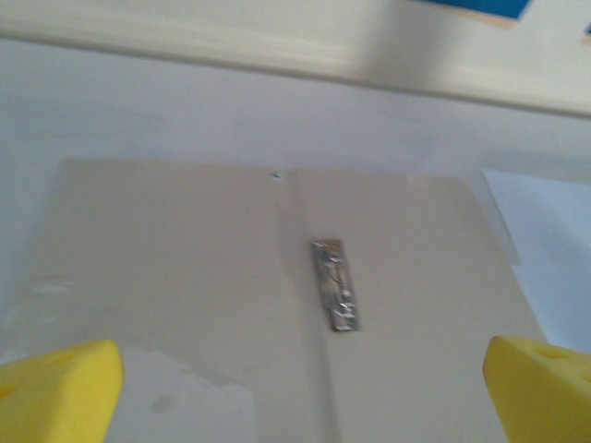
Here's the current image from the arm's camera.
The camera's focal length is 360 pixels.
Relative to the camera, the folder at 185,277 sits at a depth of 33.1 centimetres.
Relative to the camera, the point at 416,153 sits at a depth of 51.0 centimetres.
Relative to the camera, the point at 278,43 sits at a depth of 55.0 centimetres.
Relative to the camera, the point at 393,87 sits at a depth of 62.1 centimetres.
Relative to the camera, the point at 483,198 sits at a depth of 48.2 centimetres.
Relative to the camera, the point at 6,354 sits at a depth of 26.7 centimetres.
